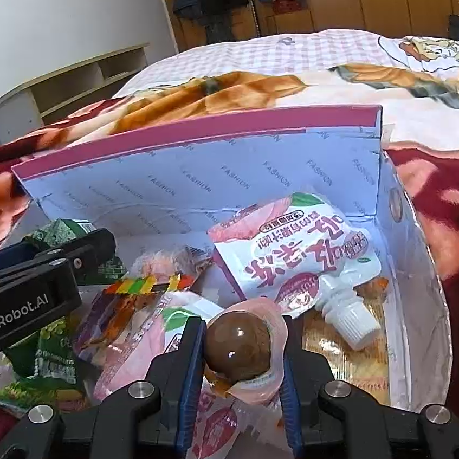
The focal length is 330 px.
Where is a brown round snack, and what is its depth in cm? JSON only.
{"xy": [239, 337], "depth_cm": 10.5}
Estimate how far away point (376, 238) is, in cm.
20.3
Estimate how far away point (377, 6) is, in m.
1.991
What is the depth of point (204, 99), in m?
0.578
